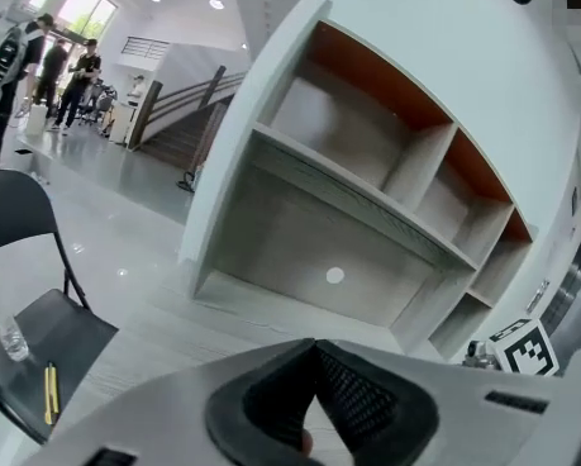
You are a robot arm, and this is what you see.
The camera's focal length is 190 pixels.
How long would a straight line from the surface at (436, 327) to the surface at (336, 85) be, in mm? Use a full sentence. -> The 3D distance between the surface at (436, 327) and the surface at (336, 85) comes to 684 millimeters.
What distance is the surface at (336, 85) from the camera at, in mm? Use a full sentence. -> The distance from the camera to the surface at (336, 85) is 364 millimeters.
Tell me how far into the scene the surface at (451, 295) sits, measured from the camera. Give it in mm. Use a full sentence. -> The surface at (451, 295) has a depth from the camera of 409 millimeters.
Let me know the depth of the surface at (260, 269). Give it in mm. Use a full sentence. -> From the viewpoint of this photo, the surface at (260, 269) is 495 millimeters away.
